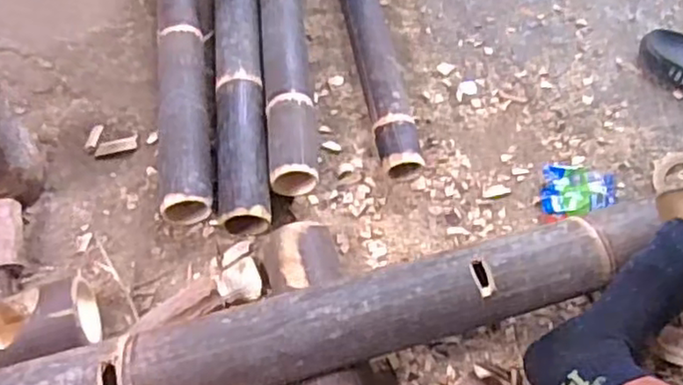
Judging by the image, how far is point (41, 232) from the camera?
83.2cm

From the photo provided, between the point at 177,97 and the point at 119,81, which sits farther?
the point at 119,81

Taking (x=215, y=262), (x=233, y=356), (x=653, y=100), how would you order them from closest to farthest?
(x=233, y=356), (x=215, y=262), (x=653, y=100)

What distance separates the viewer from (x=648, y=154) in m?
0.84

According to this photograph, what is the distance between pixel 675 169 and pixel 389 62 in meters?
0.40

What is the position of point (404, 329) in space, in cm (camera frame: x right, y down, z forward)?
(6.2, 13.0, 63.3)

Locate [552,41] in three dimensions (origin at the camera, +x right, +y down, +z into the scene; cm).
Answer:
(31.4, -22.3, 95.5)

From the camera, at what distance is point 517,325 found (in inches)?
29.08

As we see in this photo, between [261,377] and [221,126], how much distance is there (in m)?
0.33

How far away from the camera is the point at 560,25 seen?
97.0cm

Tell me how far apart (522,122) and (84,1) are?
0.65 m

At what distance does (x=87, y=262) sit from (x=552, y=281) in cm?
51.9

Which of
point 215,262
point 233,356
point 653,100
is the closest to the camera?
point 233,356

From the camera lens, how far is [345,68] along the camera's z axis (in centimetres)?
94.8

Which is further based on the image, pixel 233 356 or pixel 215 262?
pixel 215 262

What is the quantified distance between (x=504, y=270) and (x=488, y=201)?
20.0 cm

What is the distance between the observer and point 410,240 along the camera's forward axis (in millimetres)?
807

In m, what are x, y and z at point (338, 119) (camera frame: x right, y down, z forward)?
(0.000, -0.098, 0.907)

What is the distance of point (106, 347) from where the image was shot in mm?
636

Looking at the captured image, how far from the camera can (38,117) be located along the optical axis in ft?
3.01

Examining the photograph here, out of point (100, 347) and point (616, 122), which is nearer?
point (100, 347)

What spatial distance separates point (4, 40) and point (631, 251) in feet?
2.79

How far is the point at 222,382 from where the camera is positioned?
612 millimetres
